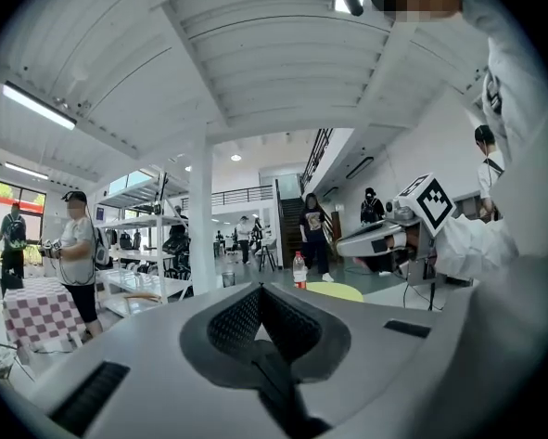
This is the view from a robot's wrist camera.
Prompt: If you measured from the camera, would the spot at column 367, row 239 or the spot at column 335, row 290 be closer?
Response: It looks like the spot at column 367, row 239 is nearer.

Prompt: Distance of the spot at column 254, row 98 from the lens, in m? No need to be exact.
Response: The spot at column 254, row 98 sits about 1.4 meters away.

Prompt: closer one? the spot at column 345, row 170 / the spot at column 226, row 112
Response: It looks like the spot at column 226, row 112 is nearer.

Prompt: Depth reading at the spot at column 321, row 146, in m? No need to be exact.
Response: Maybe 3.7 meters.

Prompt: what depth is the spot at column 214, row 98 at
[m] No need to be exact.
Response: Approximately 1.2 meters.

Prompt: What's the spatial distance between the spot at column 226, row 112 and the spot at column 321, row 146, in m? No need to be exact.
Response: Roughly 3.1 meters.

